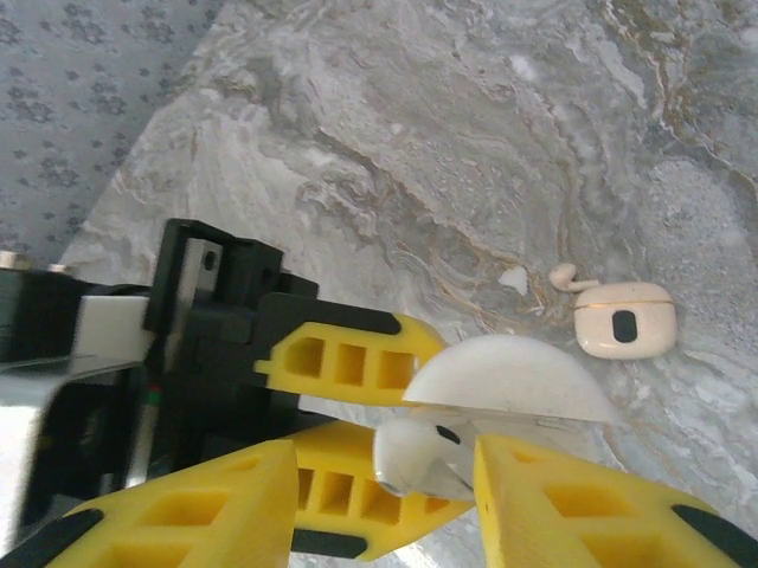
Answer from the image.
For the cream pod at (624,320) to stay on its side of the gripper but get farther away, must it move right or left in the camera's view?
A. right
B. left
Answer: A. right
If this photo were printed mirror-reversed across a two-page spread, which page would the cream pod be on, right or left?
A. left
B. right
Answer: A. left
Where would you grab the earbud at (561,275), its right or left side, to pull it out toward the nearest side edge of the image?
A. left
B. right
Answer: B. right
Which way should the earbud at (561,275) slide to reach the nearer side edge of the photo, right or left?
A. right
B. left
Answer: A. right
